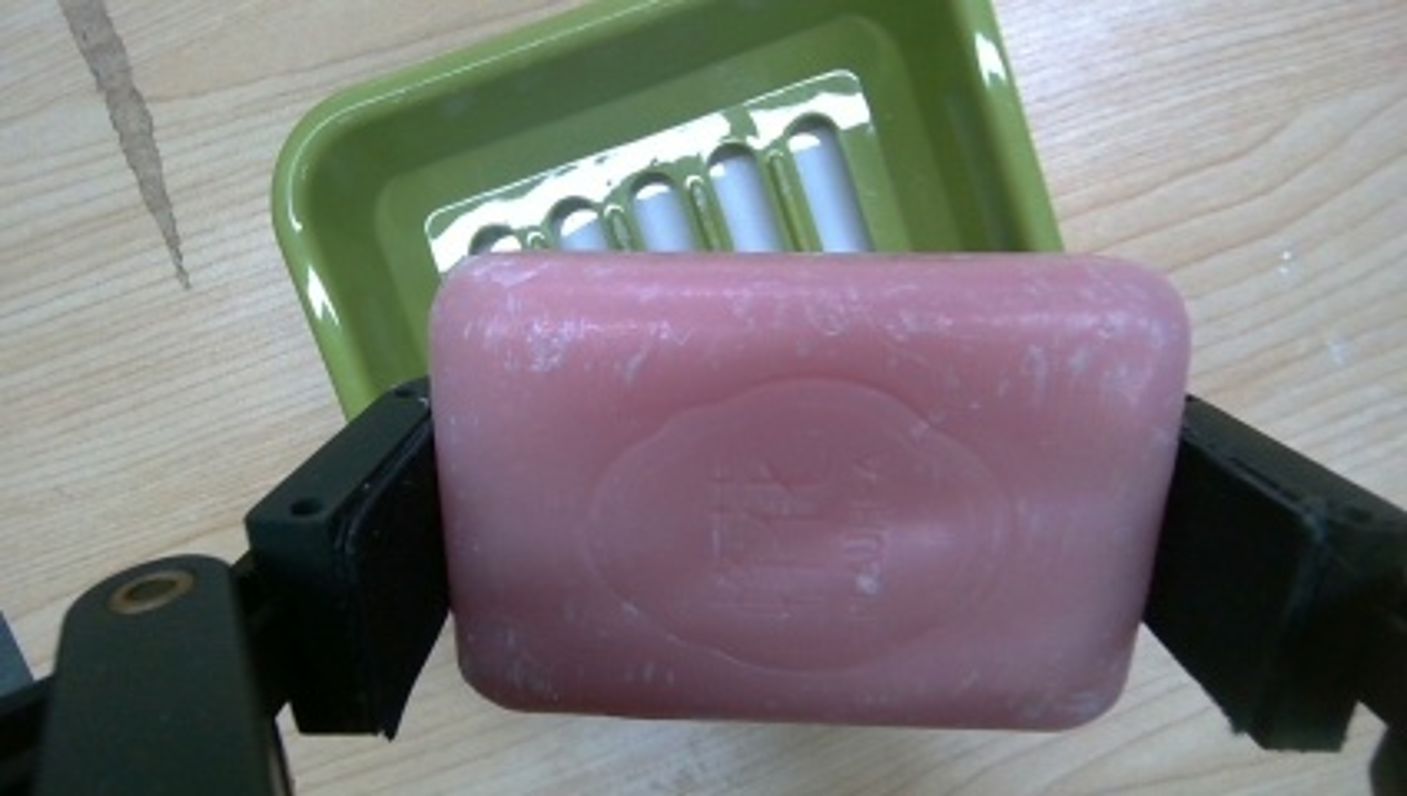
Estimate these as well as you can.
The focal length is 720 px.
> What is the maximum extent of the pink soap bar near x=808, y=462?
a) 2.6 inches b) 0.6 inches c) 0.9 inches d) 1.6 inches
a
> Who's closer to the camera, the green dish near x=436, y=164 or the pink soap bar near x=808, y=462?
a) the green dish b) the pink soap bar
b
> Would you mind estimating how wide the pink soap bar near x=808, y=462 is?
a) 1.2 inches b) 1.8 inches
b
> Please determine how far apart the green dish near x=436, y=164 and the pink soap bar near x=808, y=462 are.
a) 2.6 inches b) 4.4 inches
b
